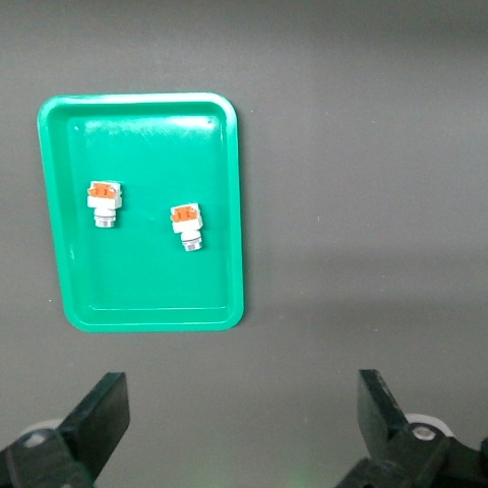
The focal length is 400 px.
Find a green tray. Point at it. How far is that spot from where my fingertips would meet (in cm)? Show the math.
Where the fingertips would meet: at (244, 397), depth: about 16.4 cm
Green tray: at (129, 279), depth: about 59.2 cm
Ahead = object depth - fingertip depth = 59.2 - 16.4 = 42.8 cm
Right of the fingertips: about -20.0 cm
Down from the fingertips: about -1.6 cm
Total distance = sqrt(ahead^2 + right^2 + down^2) = sqrt(42.8^2 + (-20.0)^2 + (-1.6)^2) = 47.3 cm
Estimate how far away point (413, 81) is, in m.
0.529
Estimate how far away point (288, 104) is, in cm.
53.6
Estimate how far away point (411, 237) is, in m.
0.577
